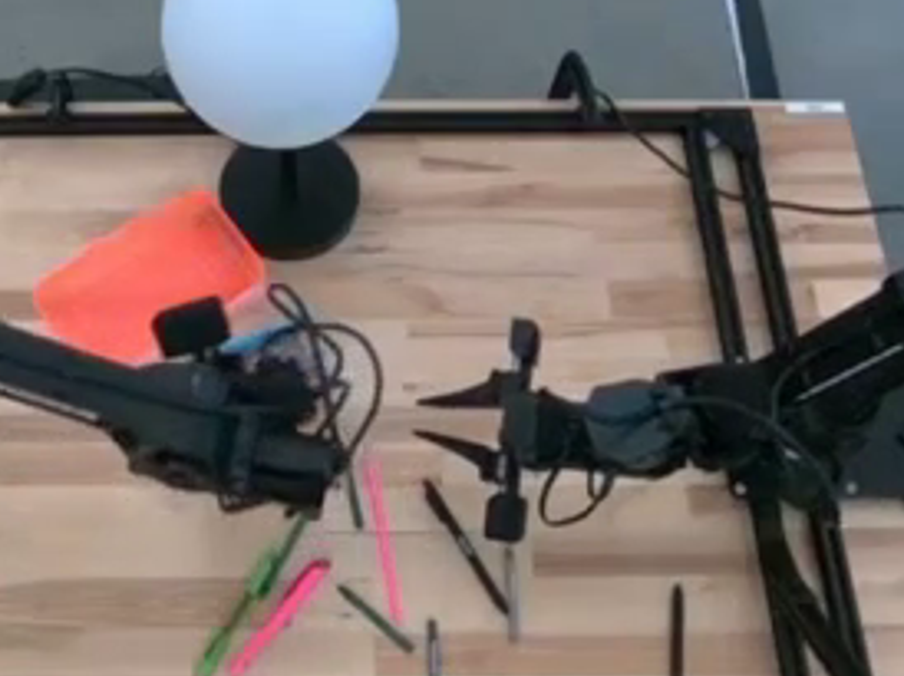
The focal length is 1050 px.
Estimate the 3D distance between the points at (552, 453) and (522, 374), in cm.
8.8
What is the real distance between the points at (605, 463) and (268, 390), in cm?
27.7
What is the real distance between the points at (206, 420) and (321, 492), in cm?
11.4
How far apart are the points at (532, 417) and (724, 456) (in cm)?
15.0
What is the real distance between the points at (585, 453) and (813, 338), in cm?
19.3
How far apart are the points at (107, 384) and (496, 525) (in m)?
0.348
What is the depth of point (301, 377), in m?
0.858
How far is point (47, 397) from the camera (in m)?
0.683
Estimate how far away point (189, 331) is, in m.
0.872
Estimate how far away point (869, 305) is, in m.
0.726
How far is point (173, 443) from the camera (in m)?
0.703
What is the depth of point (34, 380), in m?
0.681
